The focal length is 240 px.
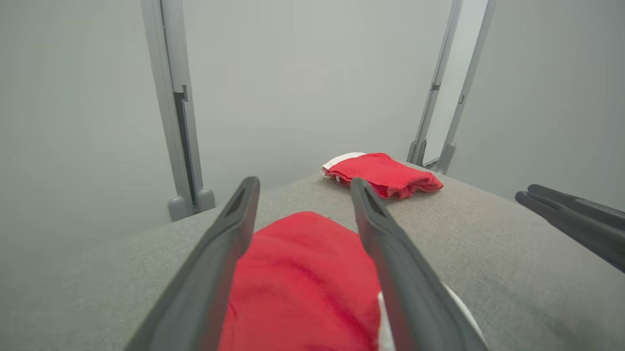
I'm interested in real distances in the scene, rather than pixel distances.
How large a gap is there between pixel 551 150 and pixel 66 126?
1213 mm

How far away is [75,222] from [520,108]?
3.970 feet

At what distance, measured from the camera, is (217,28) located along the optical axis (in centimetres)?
48.0

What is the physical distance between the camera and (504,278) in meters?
0.270

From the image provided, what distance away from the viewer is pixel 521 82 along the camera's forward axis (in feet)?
2.362

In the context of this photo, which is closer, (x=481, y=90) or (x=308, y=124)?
(x=308, y=124)

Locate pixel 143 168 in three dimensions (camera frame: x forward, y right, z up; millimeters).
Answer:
(508, -366, 4)

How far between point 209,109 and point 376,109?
60.4 cm

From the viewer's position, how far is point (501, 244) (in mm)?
325

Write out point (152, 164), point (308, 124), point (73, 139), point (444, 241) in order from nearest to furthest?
point (444, 241), point (73, 139), point (152, 164), point (308, 124)

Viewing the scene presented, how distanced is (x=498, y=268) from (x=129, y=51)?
2.165 ft

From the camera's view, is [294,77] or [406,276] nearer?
[406,276]

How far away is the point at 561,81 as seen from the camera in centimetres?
65.8

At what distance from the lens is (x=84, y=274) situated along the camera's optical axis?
0.735ft

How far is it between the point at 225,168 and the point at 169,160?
0.134 m

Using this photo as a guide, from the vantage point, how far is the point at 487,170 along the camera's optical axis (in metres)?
0.867

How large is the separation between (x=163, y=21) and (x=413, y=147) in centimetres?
110.9

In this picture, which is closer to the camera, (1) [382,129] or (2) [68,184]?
(2) [68,184]

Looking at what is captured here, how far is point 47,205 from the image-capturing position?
1.398 feet

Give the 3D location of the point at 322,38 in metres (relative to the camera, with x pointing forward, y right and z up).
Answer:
(0.638, 0.026, 0.356)

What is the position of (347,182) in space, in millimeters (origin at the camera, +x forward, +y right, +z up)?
(422, 61, -22)

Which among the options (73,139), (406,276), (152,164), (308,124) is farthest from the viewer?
(308,124)

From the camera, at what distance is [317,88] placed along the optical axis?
69.6cm
